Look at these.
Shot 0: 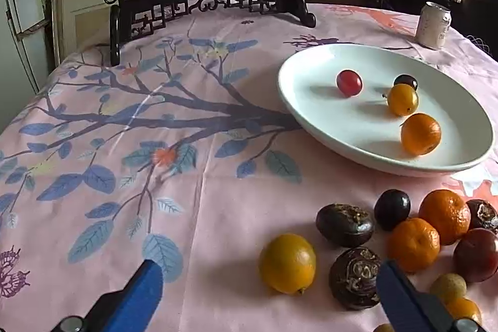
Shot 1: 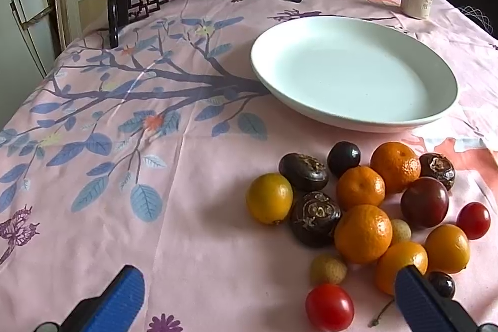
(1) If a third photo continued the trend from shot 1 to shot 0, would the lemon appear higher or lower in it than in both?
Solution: lower
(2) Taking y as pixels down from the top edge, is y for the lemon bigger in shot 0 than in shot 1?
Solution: yes
